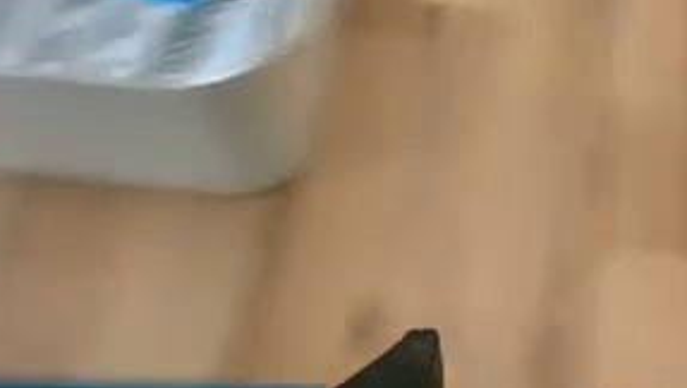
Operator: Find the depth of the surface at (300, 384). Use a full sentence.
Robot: The surface at (300, 384) is at a depth of 0.28 meters.
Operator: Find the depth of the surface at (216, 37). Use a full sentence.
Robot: The surface at (216, 37) is at a depth of 0.34 meters.
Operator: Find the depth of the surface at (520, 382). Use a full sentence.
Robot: The surface at (520, 382) is at a depth of 0.27 meters.
